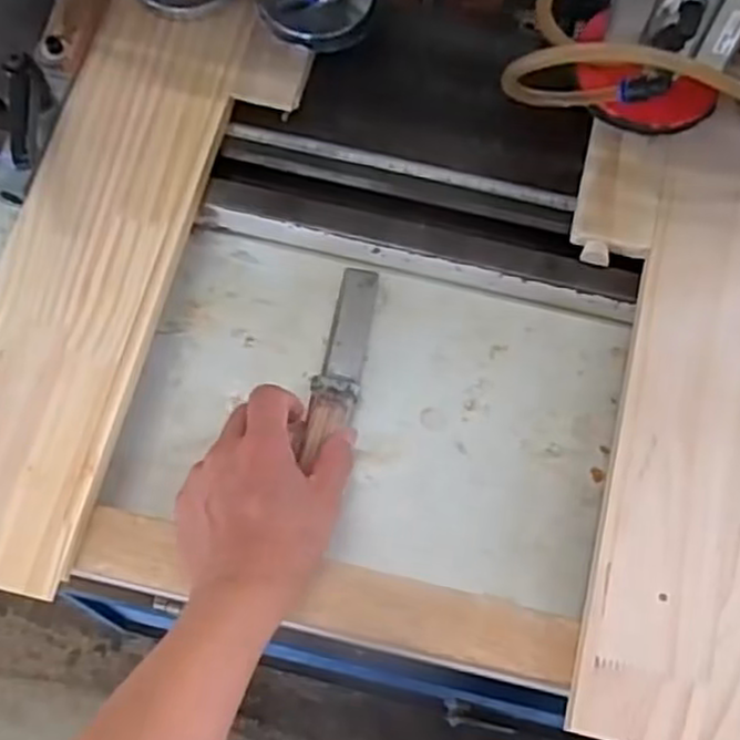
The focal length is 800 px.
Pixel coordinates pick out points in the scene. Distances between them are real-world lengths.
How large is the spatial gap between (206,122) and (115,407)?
20.3cm

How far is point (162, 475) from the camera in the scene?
0.488 metres

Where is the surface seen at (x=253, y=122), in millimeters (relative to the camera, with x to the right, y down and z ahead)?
(-78, -164, 569)

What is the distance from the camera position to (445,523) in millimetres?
480

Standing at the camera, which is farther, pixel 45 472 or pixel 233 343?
pixel 233 343

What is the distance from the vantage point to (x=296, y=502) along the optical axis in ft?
1.369

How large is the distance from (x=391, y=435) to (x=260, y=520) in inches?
4.74

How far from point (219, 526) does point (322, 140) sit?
281 mm

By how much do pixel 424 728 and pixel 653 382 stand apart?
33.81 inches

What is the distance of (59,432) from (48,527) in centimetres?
5.6

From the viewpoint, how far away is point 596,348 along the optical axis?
0.528 metres

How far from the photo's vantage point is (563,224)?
53.5 cm

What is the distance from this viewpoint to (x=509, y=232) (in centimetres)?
53.5

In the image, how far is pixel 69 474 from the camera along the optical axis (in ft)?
1.493

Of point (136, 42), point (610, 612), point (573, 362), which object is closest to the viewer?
point (610, 612)

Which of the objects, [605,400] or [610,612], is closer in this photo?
[610,612]

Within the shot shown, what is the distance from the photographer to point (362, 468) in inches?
19.29

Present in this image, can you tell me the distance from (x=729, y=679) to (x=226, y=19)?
21.04 inches

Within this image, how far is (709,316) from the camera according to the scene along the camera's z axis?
0.493m

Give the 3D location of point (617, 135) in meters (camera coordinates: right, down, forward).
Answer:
(0.165, -0.151, 0.544)

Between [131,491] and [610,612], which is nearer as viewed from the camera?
[610,612]

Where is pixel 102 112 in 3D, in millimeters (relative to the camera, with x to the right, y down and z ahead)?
(-174, -165, 555)

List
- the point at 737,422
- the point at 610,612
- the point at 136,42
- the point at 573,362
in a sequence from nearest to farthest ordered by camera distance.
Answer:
the point at 610,612 → the point at 737,422 → the point at 573,362 → the point at 136,42
